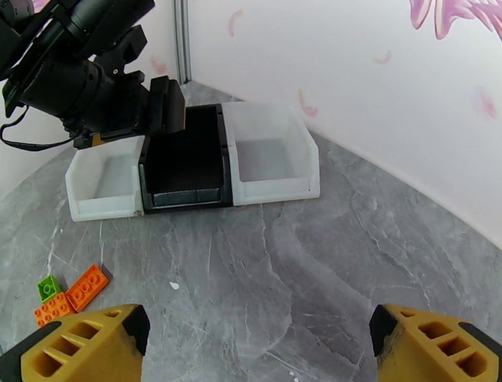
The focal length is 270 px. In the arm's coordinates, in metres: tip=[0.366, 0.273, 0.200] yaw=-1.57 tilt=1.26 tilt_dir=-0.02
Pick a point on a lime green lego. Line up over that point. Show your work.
Lime green lego: pixel (48, 287)
Spot straight below the gripper: (249, 370)
Offset right in the image ≈ -0.271 m
Offset up in the image ≈ 0.054 m
Image right, in the arm's axes = (cos(yaw), sin(yaw)) = (cos(-1.57), sin(-1.57)) = (0.001, -1.000)
Image up, in the arm's axes = (-sin(yaw), cos(yaw)) = (1.000, 0.001)
Move = offset right * image right + offset up * image up = -0.271 * (0.001, -1.000) + 0.054 * (1.000, 0.001) = (0.054, 0.271) m
Goal = tip + move = (0.366, 0.273) + (0.054, 0.271) = (0.420, 0.544) m
Length of the move = sqrt(0.054^2 + 0.271^2) = 0.276 m
Lined up before the move (within 0.02 m)? 0.276 >= 0.02, so no
